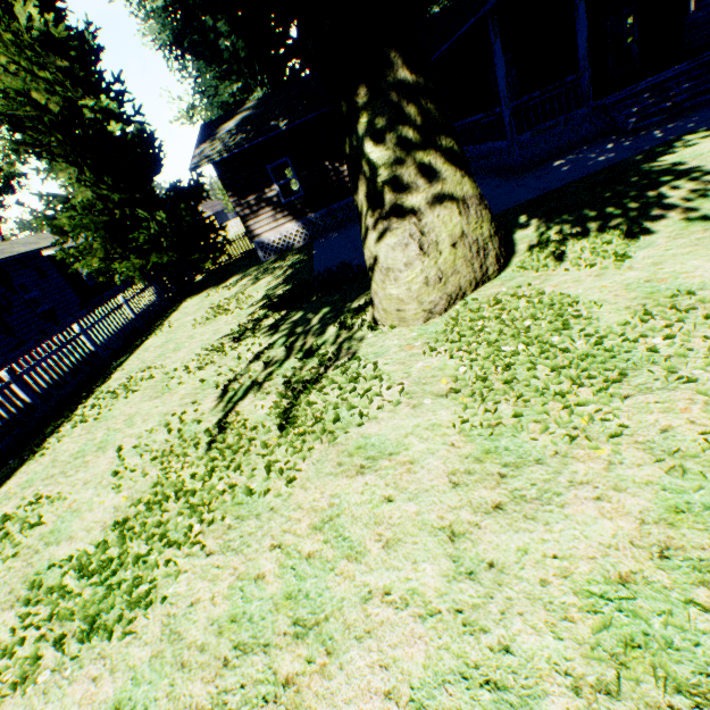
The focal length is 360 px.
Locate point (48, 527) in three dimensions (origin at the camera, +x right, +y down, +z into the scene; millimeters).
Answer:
(-4130, 2323, 4899)

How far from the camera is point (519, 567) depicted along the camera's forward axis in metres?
2.35

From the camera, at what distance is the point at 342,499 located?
11.1 ft

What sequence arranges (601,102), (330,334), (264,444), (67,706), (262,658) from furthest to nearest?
(601,102), (330,334), (264,444), (67,706), (262,658)

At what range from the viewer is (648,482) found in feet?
8.16

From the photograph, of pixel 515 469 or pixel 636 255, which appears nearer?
pixel 515 469

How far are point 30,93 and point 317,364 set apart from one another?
572 inches

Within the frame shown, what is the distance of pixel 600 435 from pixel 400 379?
2.24 m

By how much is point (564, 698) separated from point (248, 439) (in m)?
3.83

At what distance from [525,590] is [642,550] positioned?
0.73 m

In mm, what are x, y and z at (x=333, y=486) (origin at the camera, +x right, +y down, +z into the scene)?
(-211, 1284, 3553)

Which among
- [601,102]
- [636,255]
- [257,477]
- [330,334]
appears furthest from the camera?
[601,102]

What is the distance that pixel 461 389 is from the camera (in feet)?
13.3

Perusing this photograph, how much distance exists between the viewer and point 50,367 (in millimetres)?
9637

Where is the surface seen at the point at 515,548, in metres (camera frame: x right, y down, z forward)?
(1.08, 1.30, 2.46)

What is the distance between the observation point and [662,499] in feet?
7.77

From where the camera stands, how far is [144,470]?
5.16 m

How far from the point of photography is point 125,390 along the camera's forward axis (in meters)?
8.62

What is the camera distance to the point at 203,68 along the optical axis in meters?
37.9

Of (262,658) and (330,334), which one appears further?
(330,334)

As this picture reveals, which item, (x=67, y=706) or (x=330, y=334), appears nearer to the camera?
(x=67, y=706)

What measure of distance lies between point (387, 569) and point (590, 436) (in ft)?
6.27

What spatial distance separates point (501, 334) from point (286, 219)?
14.2 meters
